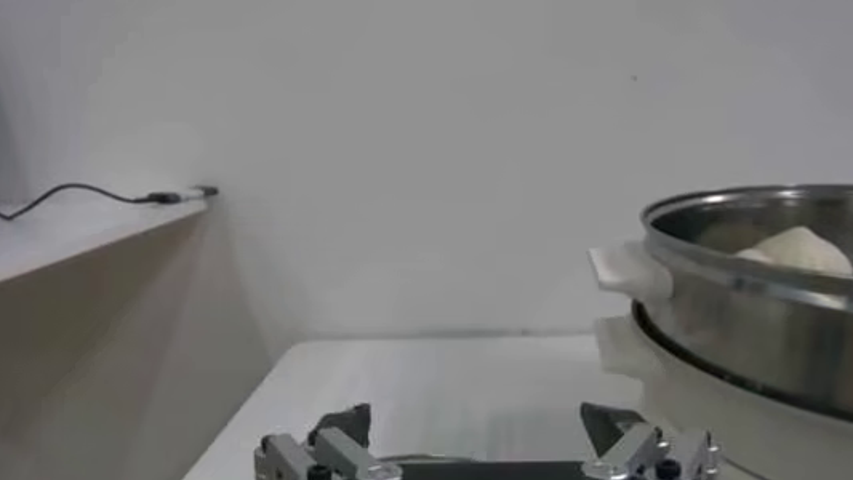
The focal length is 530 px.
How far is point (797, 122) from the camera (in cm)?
60.9
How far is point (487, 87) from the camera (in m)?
0.625
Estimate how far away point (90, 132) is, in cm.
68.2
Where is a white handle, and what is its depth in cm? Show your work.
Position in the image: (631, 276)
Endpoints: (594, 271), (668, 271)
Size in pixels = 668 − 594 = 74 px
Real size ≈ 4.7 cm
Depth = focal length × real size / size in pixels = 530 × 4.7 / 74 = 33.7 cm
